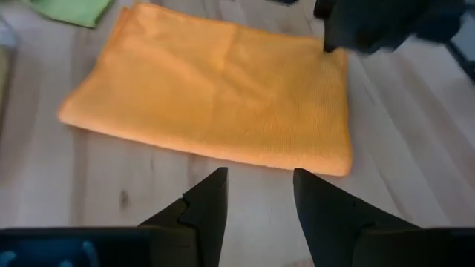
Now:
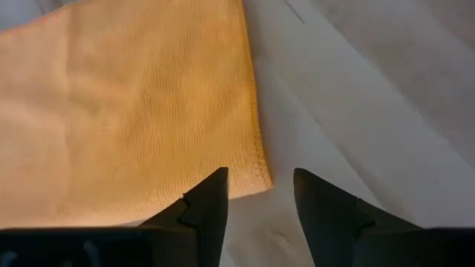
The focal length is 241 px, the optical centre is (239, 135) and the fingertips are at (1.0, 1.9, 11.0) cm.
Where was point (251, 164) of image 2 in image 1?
[339, 159]
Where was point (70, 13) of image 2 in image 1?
[235, 28]
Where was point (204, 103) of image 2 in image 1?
[315, 118]
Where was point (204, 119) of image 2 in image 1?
[313, 126]
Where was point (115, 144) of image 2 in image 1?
[250, 116]
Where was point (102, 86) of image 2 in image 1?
[248, 80]
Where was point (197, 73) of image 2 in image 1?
[314, 102]
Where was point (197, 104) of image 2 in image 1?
[310, 117]
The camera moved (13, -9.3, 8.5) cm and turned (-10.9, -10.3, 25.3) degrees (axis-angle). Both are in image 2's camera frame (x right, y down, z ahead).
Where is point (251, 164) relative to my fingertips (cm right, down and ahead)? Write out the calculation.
In image 1: (339, 159)
Lens distortion: small
Corrected for the turn = (339, 159) rotated by (10.9, 10.3, -25.3) degrees = (386, 54)
Parallax in x = 386 - 251 = 135 px
Pixels from centre = 386 - 239 = 147 px
Depth = (focal length * move right - pixels from centre * move ahead) / parallax = (241 * 13 - 147 * 8.5) / 135 = (3133 - 1249.5) / 135 = 1883.5 / 135 = 14.0 cm
Right of the camera = (x - centre x) * depth / focal length = (251 - 239) * 14.0 / 241 = 0.7 cm
Down from the camera = (y - centre y) * depth / focal length = (164 - 135) * 14.0 / 241 = 1.7 cm
Offset = (right, down, depth) - fingertips = (0.7, 1.7, 14.0) - (1.0, 1.9, 11.0) = (-0.3, -0.2, 3.0) cm
Between the fingers? no
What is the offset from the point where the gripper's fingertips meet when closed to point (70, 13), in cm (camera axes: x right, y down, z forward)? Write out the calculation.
In image 1: (235, 28)
Lens distortion: small
Corrected for the turn = (235, 28) rotated by (10.9, 10.3, -25.3) degrees = (218, -27)
Parallax in x = 218 - 70 = 148 px
Pixels from centre = 218 - 239 = -21 px
Depth = (focal length * move right - pixels from centre * move ahead) / parallax = (241 * 13 - (-21) * 8.5) / 148 = (3133 - (-178.5)) / 148 = 3311.5 / 148 = 22.4 cm
Right of the camera: about -16.0 cm
Down from the camera: about -11.5 cm
Offset = (right, down, depth) - fingertips = (-16.0, -11.5, 22.4) - (1.0, 1.9, 11.0) = (-17.0, -13.4, 11.4) cm
Between the fingers? no
